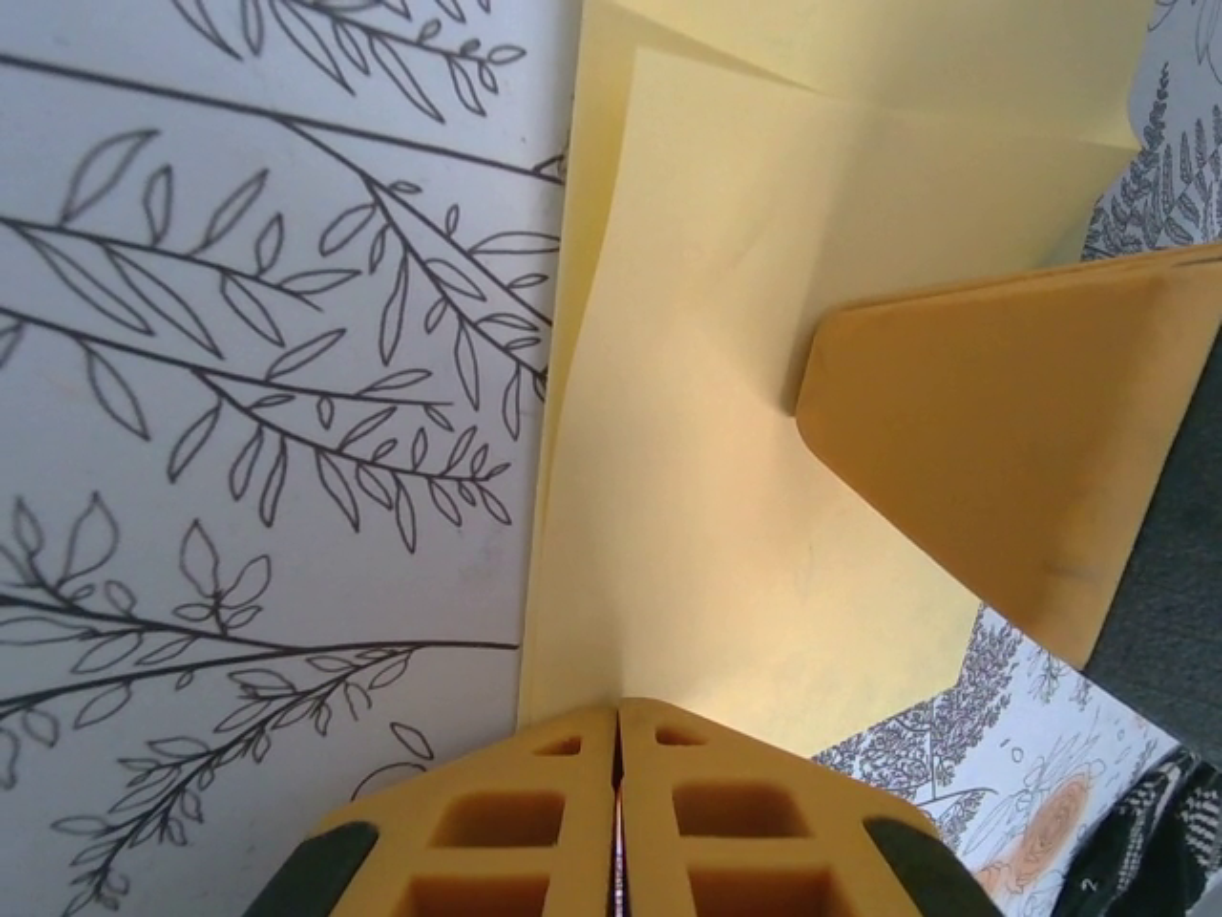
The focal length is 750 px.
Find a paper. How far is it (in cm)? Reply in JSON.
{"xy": [1079, 358], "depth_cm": 6.3}
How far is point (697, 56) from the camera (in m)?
0.070
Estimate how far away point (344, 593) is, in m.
0.068
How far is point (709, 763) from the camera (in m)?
0.074
